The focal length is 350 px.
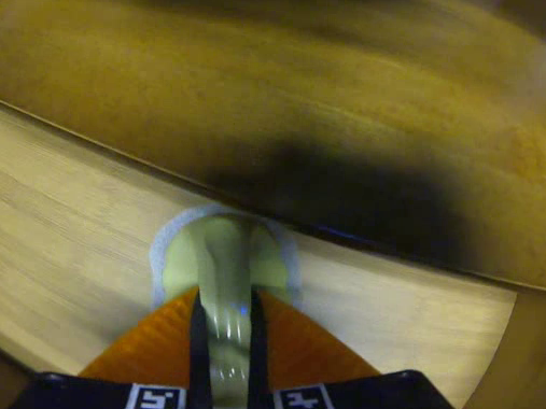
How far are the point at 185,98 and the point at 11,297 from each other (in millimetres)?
191

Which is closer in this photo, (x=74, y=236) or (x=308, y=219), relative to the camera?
(x=308, y=219)

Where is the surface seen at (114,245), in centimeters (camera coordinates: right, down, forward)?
(-8.9, 3.0, 18.6)

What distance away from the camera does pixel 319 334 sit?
0.11 m

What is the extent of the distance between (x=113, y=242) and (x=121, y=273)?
0.070 feet

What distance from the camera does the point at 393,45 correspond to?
3.68 inches

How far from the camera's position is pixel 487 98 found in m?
0.09

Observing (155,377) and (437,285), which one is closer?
(155,377)

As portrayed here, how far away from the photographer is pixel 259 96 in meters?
0.09

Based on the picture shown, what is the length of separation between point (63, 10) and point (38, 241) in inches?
6.18

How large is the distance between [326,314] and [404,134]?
13.3cm

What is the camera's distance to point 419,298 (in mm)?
189

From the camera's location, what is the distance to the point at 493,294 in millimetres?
191

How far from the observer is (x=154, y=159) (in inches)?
3.13

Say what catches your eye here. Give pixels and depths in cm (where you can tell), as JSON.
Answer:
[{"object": "pale greenish knob-like handle", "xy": [224, 258]}, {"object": "darker wood countertop", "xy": [289, 65], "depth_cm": 8.8}]

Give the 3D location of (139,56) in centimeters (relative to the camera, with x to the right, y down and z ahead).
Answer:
(-3.8, -4.8, 8.7)

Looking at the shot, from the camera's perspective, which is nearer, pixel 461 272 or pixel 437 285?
pixel 461 272

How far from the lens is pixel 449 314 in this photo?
18.7cm
